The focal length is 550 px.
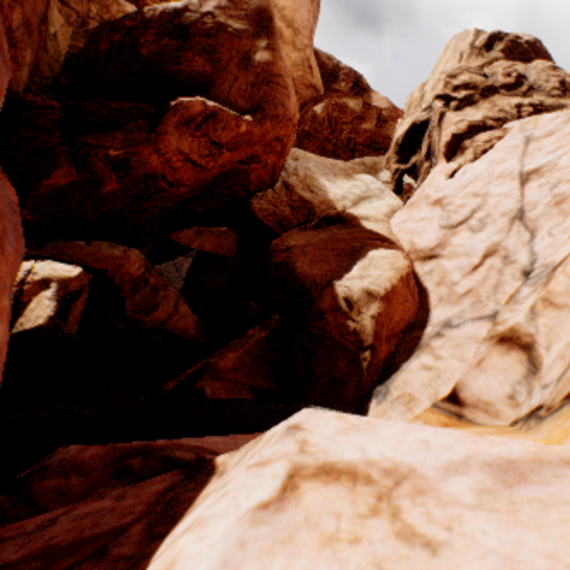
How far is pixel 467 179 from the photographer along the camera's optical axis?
2342cm

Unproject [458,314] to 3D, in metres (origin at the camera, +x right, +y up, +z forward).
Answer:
(6.14, -0.90, 19.37)

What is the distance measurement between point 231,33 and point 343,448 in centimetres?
2220

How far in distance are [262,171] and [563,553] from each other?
2505 centimetres

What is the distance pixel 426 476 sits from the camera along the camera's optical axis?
15.7 feet

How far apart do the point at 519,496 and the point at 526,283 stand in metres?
6.02

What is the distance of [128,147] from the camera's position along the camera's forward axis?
2092cm

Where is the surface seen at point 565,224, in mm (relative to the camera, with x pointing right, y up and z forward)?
(9135, 2007, 17193)

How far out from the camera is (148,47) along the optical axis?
79.0ft

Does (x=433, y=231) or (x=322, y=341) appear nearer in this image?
(x=322, y=341)

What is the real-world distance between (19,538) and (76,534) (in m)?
0.88

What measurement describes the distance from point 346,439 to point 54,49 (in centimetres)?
2652

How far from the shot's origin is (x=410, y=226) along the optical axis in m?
24.3

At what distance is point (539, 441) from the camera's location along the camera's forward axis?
5.20 meters

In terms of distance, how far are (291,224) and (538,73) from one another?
17003 millimetres

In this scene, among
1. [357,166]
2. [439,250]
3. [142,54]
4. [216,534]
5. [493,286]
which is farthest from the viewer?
[357,166]

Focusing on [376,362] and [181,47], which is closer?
[376,362]

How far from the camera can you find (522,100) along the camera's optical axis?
26.2m

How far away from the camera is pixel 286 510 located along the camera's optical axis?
4.87 m

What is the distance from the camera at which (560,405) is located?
591 centimetres

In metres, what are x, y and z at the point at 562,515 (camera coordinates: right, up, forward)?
(1.95, -1.57, 4.06)

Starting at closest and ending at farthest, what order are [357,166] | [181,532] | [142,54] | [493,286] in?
[181,532], [493,286], [142,54], [357,166]

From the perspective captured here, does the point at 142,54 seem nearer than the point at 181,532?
No
